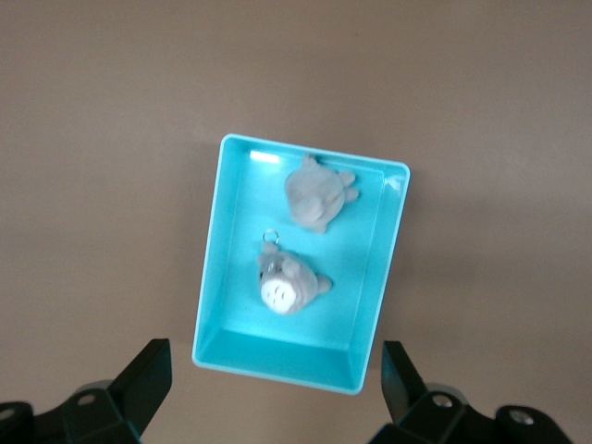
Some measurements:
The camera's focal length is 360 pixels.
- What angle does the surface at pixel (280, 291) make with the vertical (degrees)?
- 72°.
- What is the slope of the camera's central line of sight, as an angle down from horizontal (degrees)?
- 82°.
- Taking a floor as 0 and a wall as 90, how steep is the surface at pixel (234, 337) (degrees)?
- 85°.
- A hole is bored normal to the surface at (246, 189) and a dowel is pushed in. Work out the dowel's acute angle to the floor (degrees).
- 88°.
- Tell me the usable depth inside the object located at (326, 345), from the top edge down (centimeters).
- 10.0 cm.
